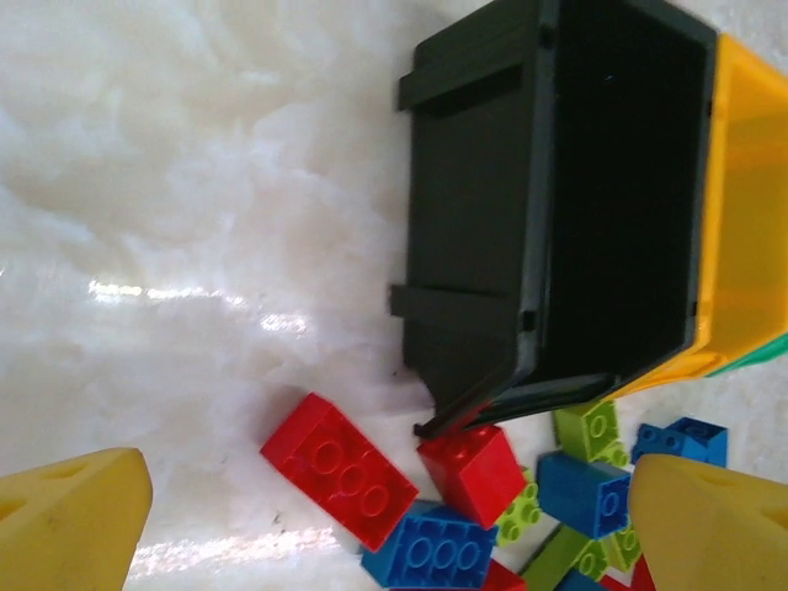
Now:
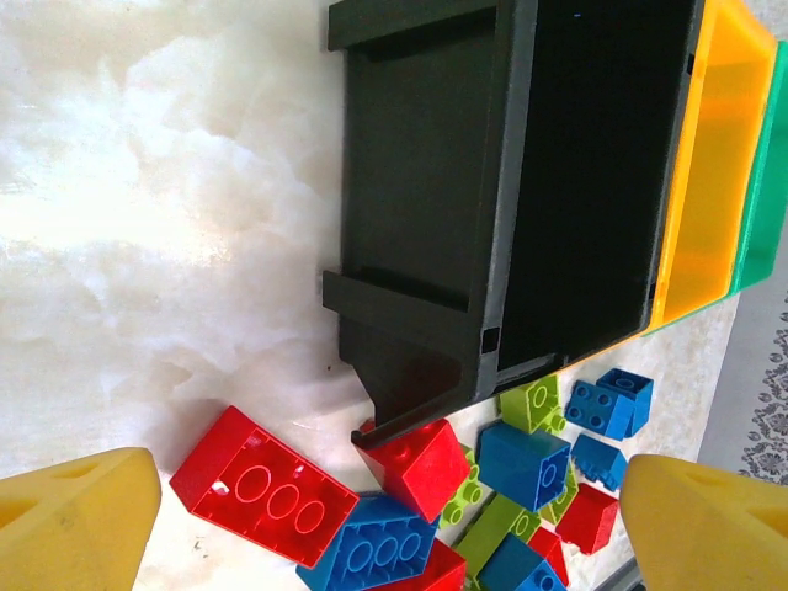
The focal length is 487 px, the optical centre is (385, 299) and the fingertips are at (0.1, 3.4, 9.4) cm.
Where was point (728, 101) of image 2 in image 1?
[758, 148]
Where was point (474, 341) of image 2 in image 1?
[513, 322]
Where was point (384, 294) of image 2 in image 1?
[440, 295]
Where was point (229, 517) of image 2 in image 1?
[307, 484]
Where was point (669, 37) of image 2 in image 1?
[688, 89]
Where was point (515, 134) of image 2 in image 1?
[539, 155]
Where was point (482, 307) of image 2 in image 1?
[518, 292]
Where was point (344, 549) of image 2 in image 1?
[404, 543]
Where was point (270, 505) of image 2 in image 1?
[341, 481]
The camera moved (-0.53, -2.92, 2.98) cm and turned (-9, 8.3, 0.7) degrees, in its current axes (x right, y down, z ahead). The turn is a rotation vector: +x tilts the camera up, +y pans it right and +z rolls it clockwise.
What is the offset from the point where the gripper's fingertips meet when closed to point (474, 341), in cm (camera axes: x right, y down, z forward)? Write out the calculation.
Same point in image 1: (513, 322)
Lens distortion: small
With the camera's turn undone = (513, 322) rotated by (9, -8.3, -0.7) degrees = (440, 244)
Parallax in y = 244 - 341 = -97 px
Pixels from centre = 244 - 299 = -55 px
Depth = (focal length · move down - pixels from centre · move ahead) / parallax = (487 · (-2.92) - (-55) · 2.98) / (-97) = (-1422.04 - (-163.9)) / (-97) = -1258.14 / (-97) = 13.0 cm
Right of the camera = (x - centre x) · depth / focal length = (474 - 385) · 13.0 / 487 = 2.4 cm
Down from the camera = (y - centre y) · depth / focal length = (341 - 299) · 13.0 / 487 = 1.1 cm
From the fingertips = (right, down, depth) - fingertips = (2.4, 1.1, 13.0) - (0.1, 3.4, 9.4) = (2.3, -2.3, 3.6) cm
Between the fingers? no
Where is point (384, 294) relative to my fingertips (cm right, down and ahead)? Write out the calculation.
Same point in image 1: (440, 295)
Lens distortion: small
With the camera's turn undone = (440, 295) rotated by (9, -8.3, -0.7) degrees = (369, 218)
Parallax in y = 218 - 294 = -76 px
Pixels from centre = 218 - 299 = -81 px
Depth = (focal length · move down - pixels from centre · move ahead) / parallax = (487 · (-2.92) - (-81) · 2.98) / (-76) = (-1422.04 - (-241.38)) / (-76) = -1180.66 / (-76) = 15.5 cm
Right of the camera = (x - centre x) · depth / focal length = (384 - 385) · 15.5 / 487 = 0.0 cm
Down from the camera = (y - centre y) · depth / focal length = (294 - 299) · 15.5 / 487 = -0.2 cm
From the fingertips = (right, down, depth) - fingertips = (0.0, -0.2, 15.5) - (0.1, 3.4, 9.4) = (-0.1, -3.6, 6.1) cm
Between the fingers? no
